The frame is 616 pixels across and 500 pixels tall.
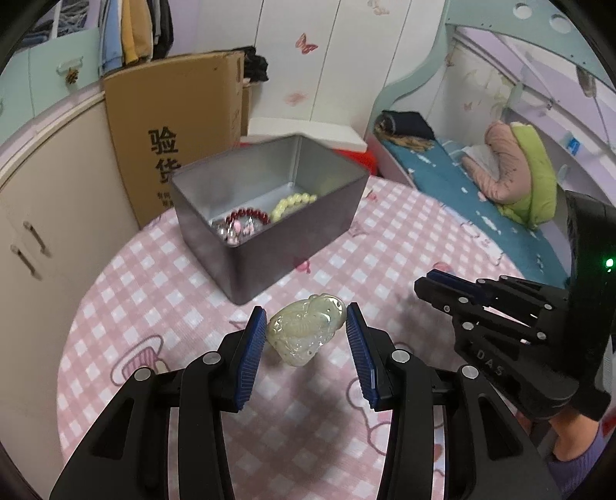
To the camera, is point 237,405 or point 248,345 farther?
point 248,345

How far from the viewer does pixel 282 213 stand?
0.238 m

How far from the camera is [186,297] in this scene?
168 mm

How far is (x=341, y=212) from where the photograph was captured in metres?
0.198

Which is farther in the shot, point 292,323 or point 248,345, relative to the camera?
point 292,323

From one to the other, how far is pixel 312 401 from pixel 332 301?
7.2 centimetres

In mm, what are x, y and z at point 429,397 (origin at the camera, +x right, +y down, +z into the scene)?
(38, 43, 55)

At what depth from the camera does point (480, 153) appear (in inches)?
43.36

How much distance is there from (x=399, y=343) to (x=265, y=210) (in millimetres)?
181

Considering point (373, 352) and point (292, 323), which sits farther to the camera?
point (292, 323)

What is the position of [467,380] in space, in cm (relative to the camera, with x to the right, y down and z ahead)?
(5.5, 4.2, 5.8)

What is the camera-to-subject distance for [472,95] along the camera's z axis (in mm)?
1114

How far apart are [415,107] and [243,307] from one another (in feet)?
5.585

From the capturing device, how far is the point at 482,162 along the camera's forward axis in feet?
3.587

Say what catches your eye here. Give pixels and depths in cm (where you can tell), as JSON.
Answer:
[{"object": "pale green jade pendant", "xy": [306, 332], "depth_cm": 11.1}, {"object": "cardboard box", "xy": [173, 127], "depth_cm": 59.5}, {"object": "yellow bead bracelet", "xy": [295, 202]}, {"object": "bed", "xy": [449, 176], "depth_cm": 110.3}, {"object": "grey metal tin", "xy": [300, 246], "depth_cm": 17.7}, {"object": "red bead bracelet", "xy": [249, 212]}]

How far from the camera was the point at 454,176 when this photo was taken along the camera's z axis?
112.7 cm

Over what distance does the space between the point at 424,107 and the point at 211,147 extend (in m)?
1.432

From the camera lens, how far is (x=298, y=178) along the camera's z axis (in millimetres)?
266
